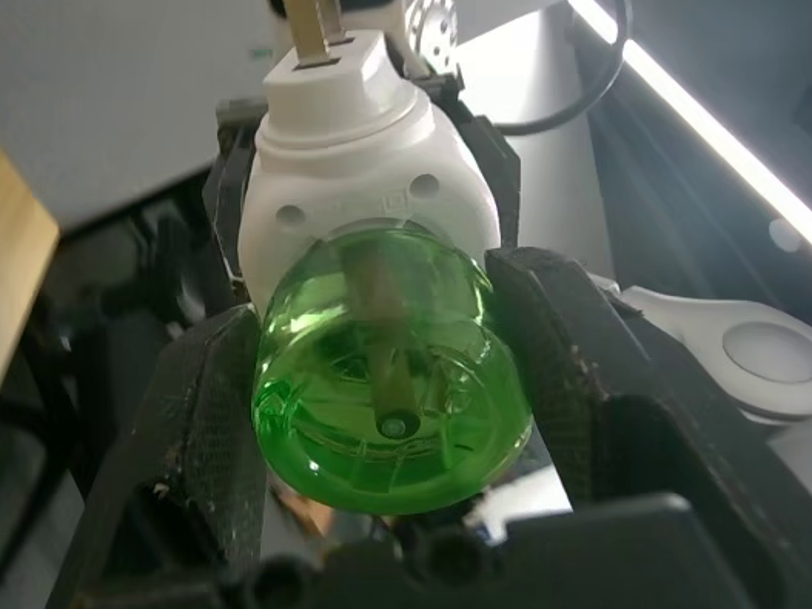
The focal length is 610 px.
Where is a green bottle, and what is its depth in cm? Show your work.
Location: (392, 409)
Endpoints: (336, 238), (420, 511)
Apparent size = sqrt((420 - 336)^2 + (511 - 238)^2) = 286 px
True size: about 4.7 cm
Depth = focal length * true size / apparent size = 610 * 4.7 / 286 = 10.0 cm
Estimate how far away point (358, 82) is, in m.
0.102
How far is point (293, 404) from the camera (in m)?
0.095
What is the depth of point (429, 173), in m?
0.105
